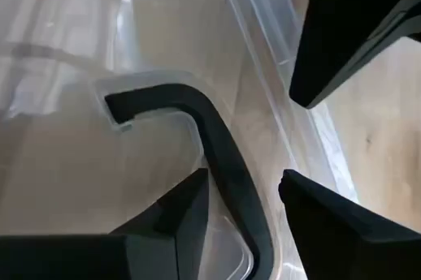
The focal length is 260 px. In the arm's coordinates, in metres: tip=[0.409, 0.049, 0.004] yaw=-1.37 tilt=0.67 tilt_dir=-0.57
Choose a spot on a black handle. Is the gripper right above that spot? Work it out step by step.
Black handle: pixel (216, 142)
Where the gripper would land: (232, 177)
Error right in the image ≈ -0.008 m
Error up in the image ≈ 0.016 m
Image right, in the arm's axes = (cos(yaw), sin(yaw)) = (cos(-1.37), sin(-1.37)) = (0.199, -0.980)
Image up, in the arm's axes = (-sin(yaw), cos(yaw)) = (0.980, 0.199)
Move = error right · image right + error up · image up = -0.008 · (0.199, -0.980) + 0.016 · (0.980, 0.199) = (0.014, 0.011) m
New position = tip + move = (0.409, 0.049) + (0.014, 0.011) = (0.423, 0.060) m
Length of the move = √(0.014² + 0.011²) = 0.018 m
Lined up (within 0.02 m)? 0.018 < 0.02, so yes
